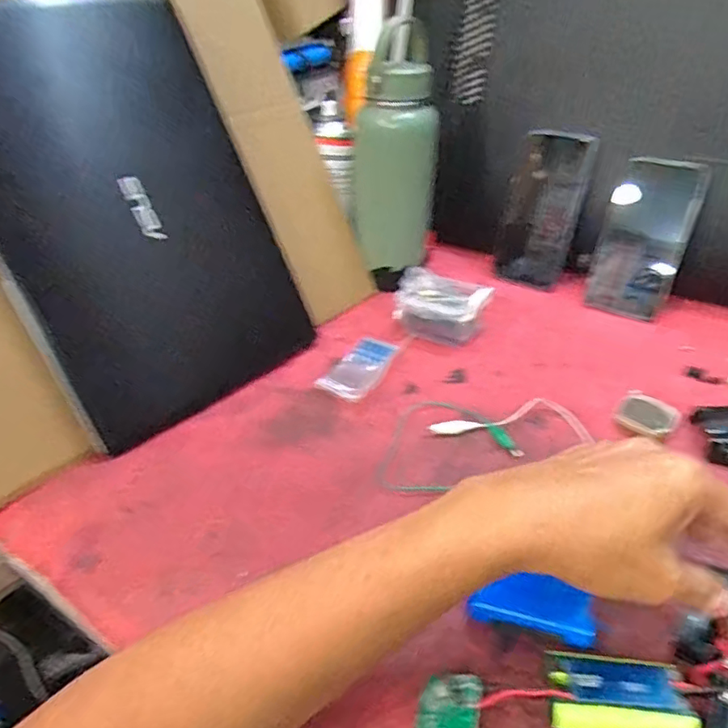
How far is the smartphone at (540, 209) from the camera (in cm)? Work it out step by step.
Opposite edges: (563, 132), (523, 283)
Physical span across the line of sight: about 18.2 cm
Apparent span = sqrt((563 - 523)^2 + (283 - 132)^2) = 156 px
Focal length: about 570 px
Depth = focal length * physical span / apparent span = 570 * 18.2 / 156 = 66.5 cm
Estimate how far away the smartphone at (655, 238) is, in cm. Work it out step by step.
Opposite edges: (669, 159), (622, 316)
Physical span across the line of sight: about 17.4 cm
Apparent span = sqrt((669 - 622)^2 + (316 - 159)^2) = 164 px
Depth = focal length * physical span / apparent span = 570 * 17.4 / 164 = 60.5 cm
